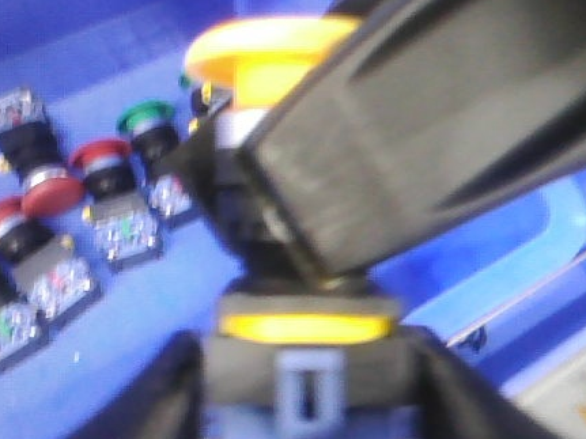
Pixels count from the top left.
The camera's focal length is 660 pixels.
<question>From the camera, how far is the blue crate floor @ (65, 371)? Answer in a sentence.</question>
<answer>The camera's distance to the blue crate floor @ (65, 371) comes out to 39.1 centimetres.</answer>
<question>Let me know the depth of the yellow button @ (305, 328). Answer in a sentence.</question>
<answer>Relative to the camera, the yellow button @ (305, 328) sits at a depth of 10.0 centimetres.</answer>
<question>Which of the point at (375, 351) and the point at (12, 377) is the camera farther from? Answer in a sentence.</question>
<answer>Of the point at (375, 351) and the point at (12, 377), the camera is farther from the point at (12, 377).</answer>
<question>20 centimetres — is the point at (75, 404) closer than that to the camera? (Y/N)</question>
<answer>N</answer>
<question>Camera-wise, the yellow round cap @ (263, 49) or the point at (230, 272), which is closer? Answer in a sentence.</question>
<answer>When the yellow round cap @ (263, 49) and the point at (230, 272) are compared by distance to the camera, the closer is the yellow round cap @ (263, 49).</answer>
